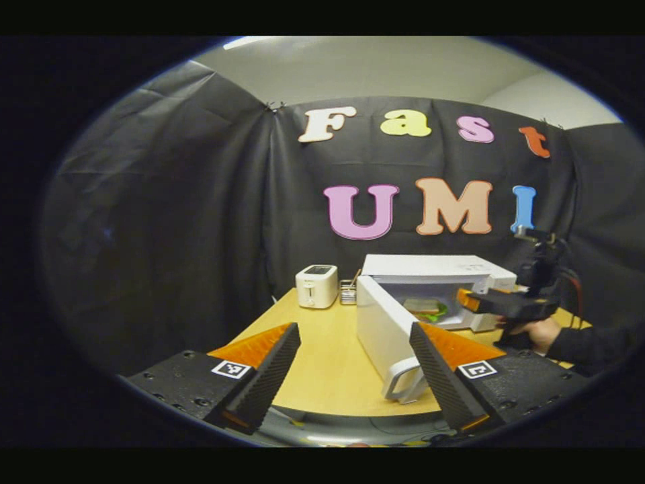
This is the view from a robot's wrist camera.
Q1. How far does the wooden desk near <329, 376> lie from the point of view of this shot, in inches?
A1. 16.2 in.

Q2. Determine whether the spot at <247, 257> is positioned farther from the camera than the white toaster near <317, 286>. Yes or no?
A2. Yes

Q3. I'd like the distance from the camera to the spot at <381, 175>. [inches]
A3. I'd say 32.3 in.

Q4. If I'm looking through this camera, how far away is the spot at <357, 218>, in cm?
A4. Looks like 88.9 cm.

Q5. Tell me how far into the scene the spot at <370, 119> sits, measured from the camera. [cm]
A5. Depth: 76.7 cm.

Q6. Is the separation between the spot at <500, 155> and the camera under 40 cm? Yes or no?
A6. No

